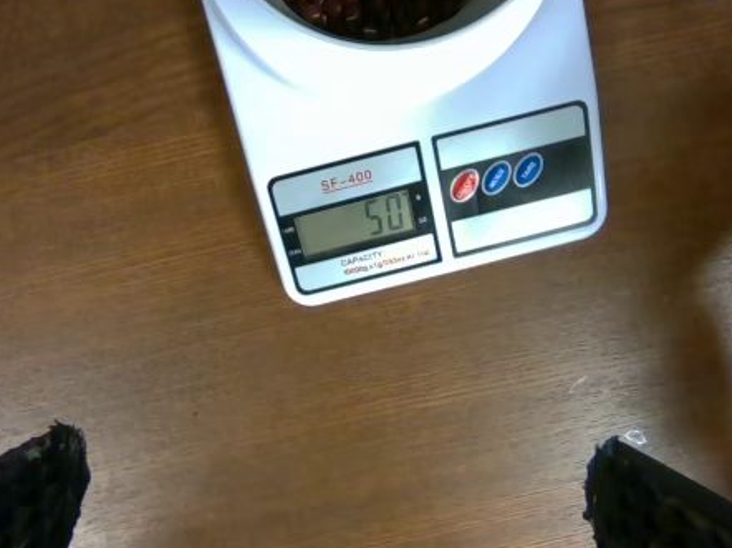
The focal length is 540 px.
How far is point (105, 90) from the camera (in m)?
0.25
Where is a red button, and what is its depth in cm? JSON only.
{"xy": [466, 182], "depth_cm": 23.8}
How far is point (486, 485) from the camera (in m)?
0.29
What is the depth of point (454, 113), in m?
0.23
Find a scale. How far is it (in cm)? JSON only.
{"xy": [424, 149], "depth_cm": 23.3}
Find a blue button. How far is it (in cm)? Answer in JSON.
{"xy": [532, 164], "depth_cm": 23.7}
